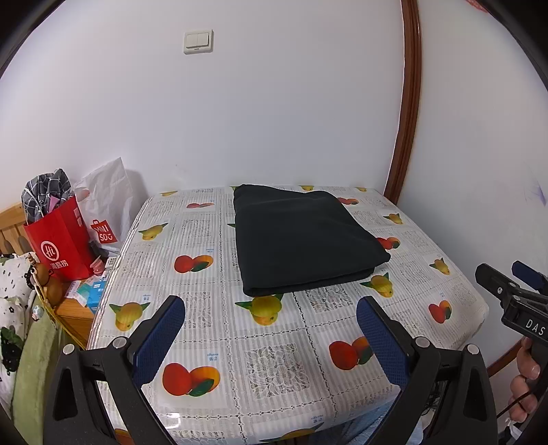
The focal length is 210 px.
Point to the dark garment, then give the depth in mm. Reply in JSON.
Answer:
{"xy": [301, 239], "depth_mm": 396}

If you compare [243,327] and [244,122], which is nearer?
[243,327]

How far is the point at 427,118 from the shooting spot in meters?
0.52

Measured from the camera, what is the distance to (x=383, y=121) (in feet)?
1.99

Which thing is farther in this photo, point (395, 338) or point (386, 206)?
point (386, 206)

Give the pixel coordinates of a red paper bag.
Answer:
(61, 246)

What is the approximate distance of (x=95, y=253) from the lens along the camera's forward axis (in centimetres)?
53.1

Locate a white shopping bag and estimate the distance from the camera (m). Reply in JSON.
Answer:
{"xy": [106, 208], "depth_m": 0.505}

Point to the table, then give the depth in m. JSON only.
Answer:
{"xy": [274, 363], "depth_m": 0.245}

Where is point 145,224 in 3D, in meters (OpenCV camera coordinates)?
(-0.337, -0.033, 0.490)

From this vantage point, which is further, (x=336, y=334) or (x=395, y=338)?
(x=336, y=334)

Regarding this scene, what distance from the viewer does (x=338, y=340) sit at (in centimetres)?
27.5

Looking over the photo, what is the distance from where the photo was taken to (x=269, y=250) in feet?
1.22

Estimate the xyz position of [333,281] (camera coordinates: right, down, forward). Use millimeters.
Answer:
(110, 80, 361)

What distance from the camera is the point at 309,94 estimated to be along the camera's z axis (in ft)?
1.74

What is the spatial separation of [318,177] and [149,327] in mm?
715

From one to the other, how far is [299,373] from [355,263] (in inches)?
8.21

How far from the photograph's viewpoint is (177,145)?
0.58 m

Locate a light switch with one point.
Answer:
(198, 41)

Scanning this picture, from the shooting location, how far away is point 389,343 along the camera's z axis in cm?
7.3

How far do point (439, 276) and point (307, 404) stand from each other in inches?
16.60

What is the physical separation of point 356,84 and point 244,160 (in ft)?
1.51
